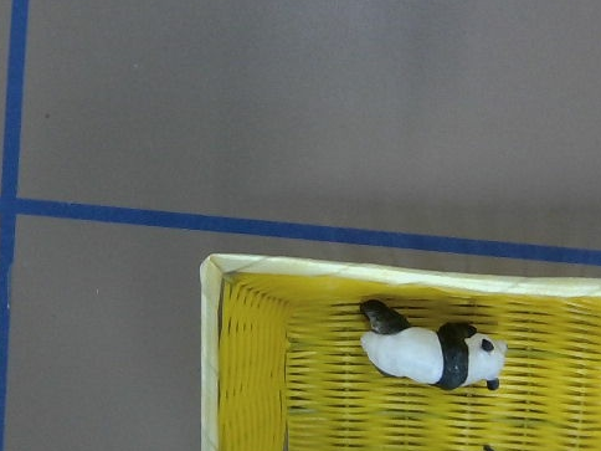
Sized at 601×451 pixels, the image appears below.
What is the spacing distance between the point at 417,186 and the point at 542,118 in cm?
8.6

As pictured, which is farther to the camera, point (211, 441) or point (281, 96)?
point (281, 96)

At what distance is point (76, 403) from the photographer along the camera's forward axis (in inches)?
14.57

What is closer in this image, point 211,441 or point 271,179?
point 211,441

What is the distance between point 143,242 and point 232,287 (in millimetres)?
85

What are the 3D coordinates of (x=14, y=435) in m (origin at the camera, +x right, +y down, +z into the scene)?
(-0.182, 0.134, 0.373)

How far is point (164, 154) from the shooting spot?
0.355 m

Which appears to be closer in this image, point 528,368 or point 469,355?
point 469,355

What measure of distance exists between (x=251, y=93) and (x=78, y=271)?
0.153 meters

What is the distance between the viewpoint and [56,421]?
0.372m

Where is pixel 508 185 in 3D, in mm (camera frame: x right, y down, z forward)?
(128, -24, 347)

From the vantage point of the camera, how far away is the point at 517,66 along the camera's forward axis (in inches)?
13.41

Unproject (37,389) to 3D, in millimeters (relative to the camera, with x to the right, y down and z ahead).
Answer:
(-166, 104, 370)

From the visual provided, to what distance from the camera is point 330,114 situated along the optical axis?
0.348 meters

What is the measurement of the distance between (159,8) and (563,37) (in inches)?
9.58

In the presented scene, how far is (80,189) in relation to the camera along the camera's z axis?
359 mm

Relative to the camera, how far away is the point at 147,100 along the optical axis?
0.353 m

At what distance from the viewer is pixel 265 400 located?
33.7cm

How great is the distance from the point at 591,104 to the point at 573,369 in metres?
0.163

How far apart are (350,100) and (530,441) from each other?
24.1 cm

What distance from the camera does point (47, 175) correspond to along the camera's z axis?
35.9cm
